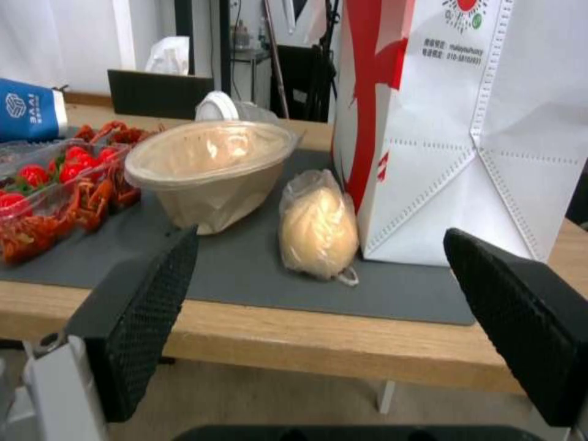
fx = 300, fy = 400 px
Q1. Which is the far one, the spot at pixel (356,102) or the wrapped beige ball at (318,228)?
A1. The spot at pixel (356,102)

Q2. In the actual world, the wrapped beige ball at (318,228) is how far from the takeout bag at (466,122)? Report lengths in centimetres.
A2. About 14.6 centimeters

Q3. Along the viewing direction, how far away is the takeout bag at (466,122)? Report lengths in centimetres.
A3. About 25.6 centimeters

